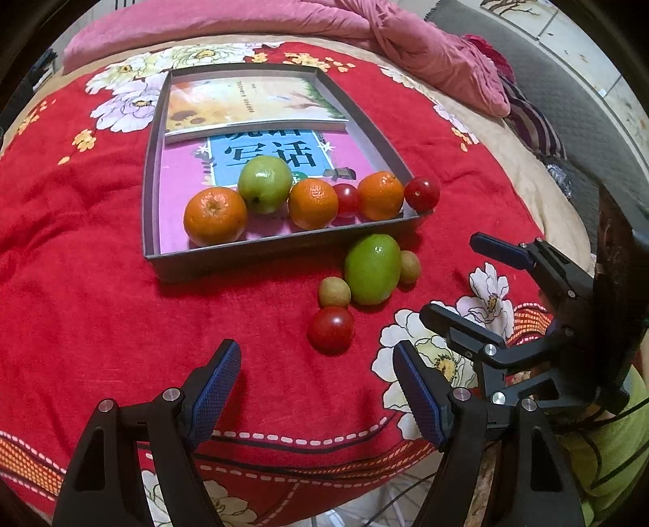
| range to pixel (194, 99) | 21 cm |
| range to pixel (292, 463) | 13 cm |
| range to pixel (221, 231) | 14 cm |
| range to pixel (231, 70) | 24 cm |
